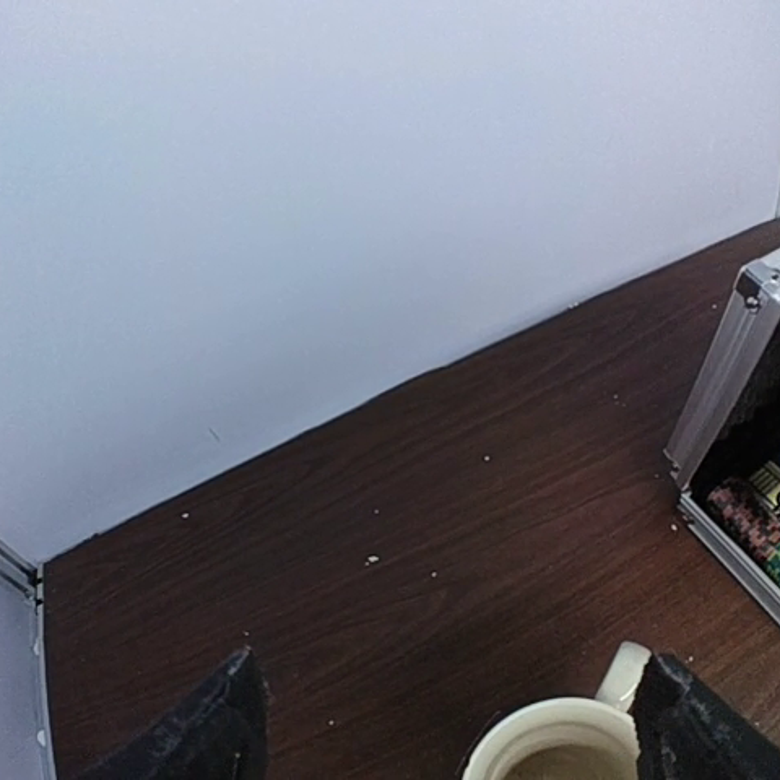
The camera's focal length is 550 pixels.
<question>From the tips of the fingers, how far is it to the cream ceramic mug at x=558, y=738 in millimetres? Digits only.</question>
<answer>231</answer>
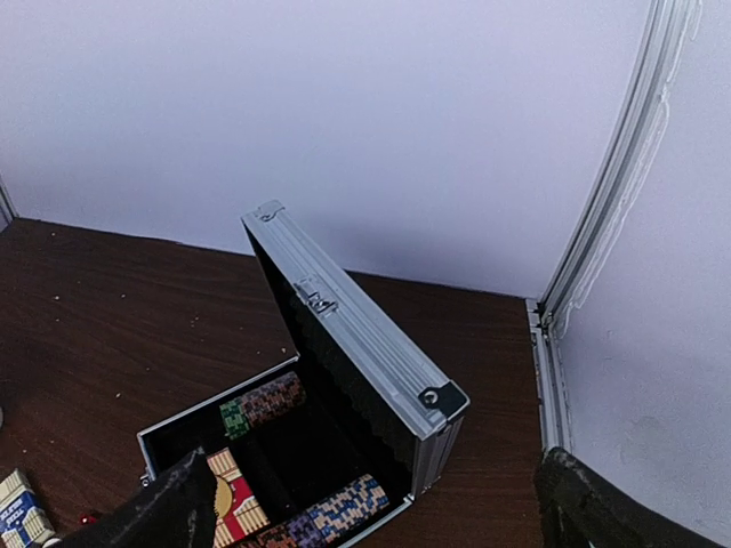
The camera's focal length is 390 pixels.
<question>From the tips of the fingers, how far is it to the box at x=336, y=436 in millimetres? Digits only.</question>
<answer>297</answer>
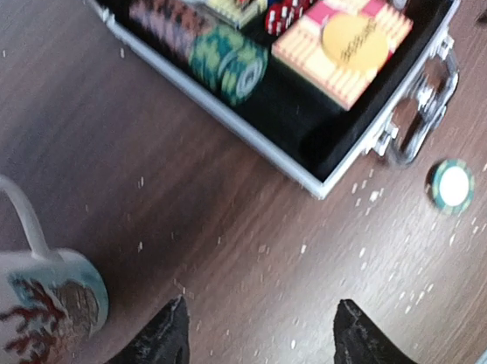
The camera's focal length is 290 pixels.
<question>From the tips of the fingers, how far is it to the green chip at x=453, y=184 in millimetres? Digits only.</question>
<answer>175</answer>
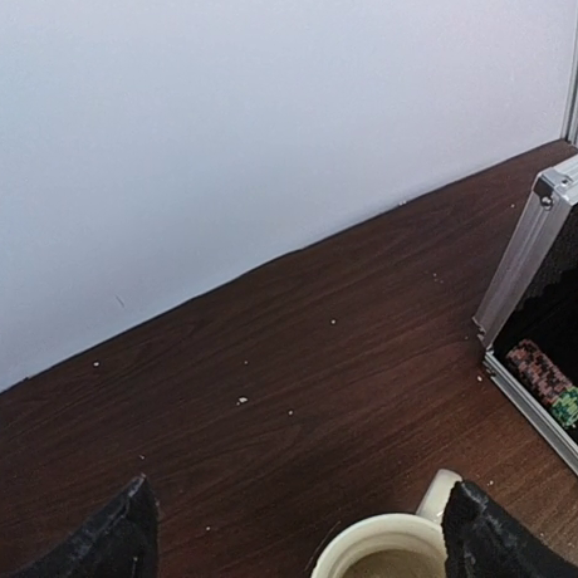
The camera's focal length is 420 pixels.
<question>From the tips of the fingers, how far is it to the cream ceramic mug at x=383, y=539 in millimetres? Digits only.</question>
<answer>202</answer>
